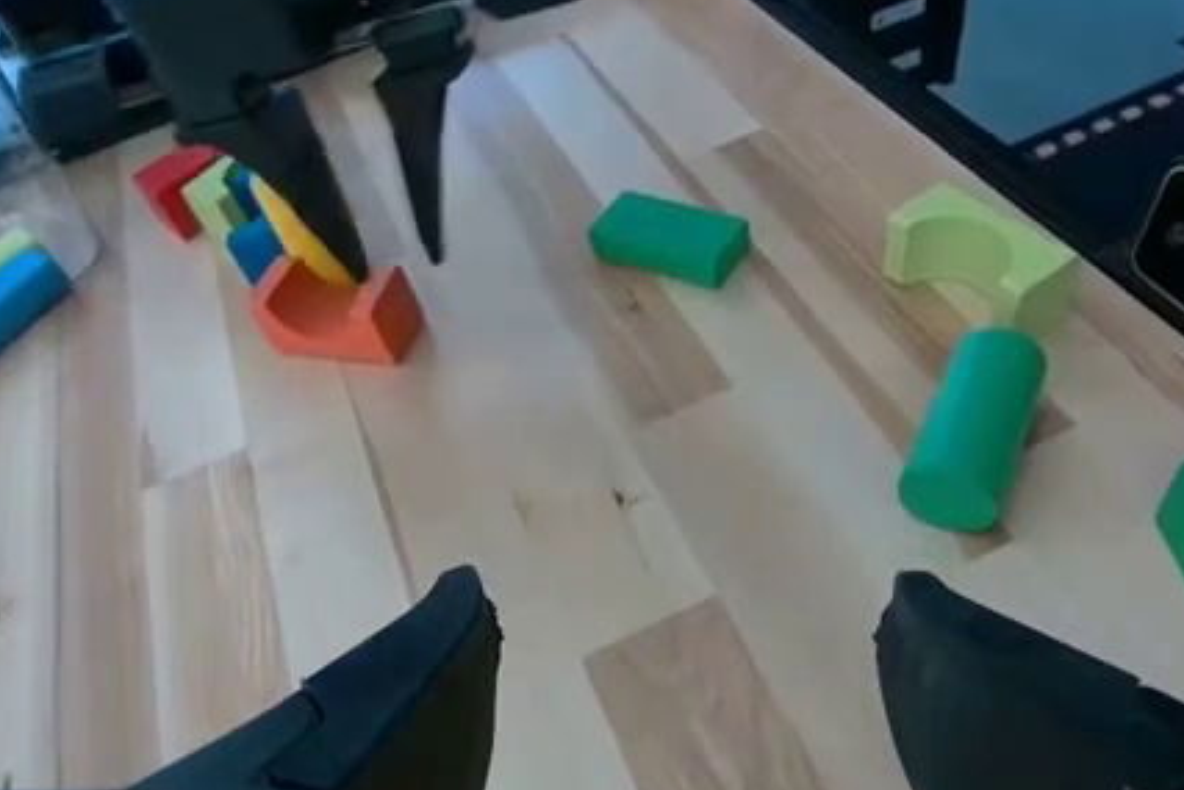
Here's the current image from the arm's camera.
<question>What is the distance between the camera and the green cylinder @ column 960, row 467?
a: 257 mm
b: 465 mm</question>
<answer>a</answer>
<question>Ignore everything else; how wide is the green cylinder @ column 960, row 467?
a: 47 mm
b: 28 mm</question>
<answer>b</answer>
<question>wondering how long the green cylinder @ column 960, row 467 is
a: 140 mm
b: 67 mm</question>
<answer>b</answer>
